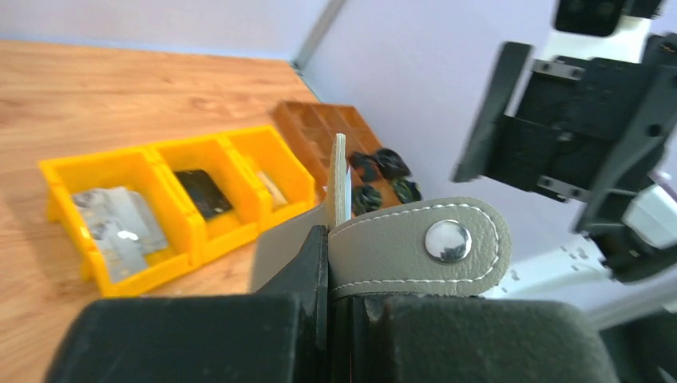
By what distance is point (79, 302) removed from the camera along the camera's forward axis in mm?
391

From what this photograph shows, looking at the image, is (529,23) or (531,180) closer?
(531,180)

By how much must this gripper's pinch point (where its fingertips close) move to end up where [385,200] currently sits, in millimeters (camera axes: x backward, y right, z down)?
(-637, 93, -6)

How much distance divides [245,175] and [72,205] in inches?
8.96

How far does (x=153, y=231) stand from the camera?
0.477 metres

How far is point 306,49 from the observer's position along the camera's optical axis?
40.82 inches

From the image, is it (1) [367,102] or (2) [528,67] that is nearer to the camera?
(2) [528,67]

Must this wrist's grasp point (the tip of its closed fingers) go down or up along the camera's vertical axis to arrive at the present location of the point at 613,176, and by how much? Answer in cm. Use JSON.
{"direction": "up", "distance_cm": 2.9}

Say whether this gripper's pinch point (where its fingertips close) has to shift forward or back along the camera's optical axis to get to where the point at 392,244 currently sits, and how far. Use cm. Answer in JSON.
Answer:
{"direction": "back", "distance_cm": 6.9}

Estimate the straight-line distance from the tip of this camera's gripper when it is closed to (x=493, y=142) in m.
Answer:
0.158

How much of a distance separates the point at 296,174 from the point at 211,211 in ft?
0.550

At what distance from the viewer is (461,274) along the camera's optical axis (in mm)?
70

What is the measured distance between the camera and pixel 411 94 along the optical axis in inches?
35.54

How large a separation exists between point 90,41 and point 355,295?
774 mm

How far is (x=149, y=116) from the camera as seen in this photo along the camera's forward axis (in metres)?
0.605

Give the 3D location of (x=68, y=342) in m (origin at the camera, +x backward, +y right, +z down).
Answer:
(-0.032, -0.026, 0.014)

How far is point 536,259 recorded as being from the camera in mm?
553

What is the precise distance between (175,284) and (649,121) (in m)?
0.512

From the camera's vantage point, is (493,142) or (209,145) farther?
(209,145)

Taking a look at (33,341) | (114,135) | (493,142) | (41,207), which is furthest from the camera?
(114,135)

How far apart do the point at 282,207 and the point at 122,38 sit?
0.451 metres

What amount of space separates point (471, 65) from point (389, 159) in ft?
0.952

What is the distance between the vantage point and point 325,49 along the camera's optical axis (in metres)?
1.018

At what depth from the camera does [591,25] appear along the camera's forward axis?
236 mm

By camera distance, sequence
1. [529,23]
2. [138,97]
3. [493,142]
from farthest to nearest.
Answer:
[529,23] → [138,97] → [493,142]

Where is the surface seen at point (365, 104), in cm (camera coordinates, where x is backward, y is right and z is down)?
(-98.8, 5.9, -25.8)

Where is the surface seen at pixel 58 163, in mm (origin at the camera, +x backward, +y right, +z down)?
(-393, -330, -37)
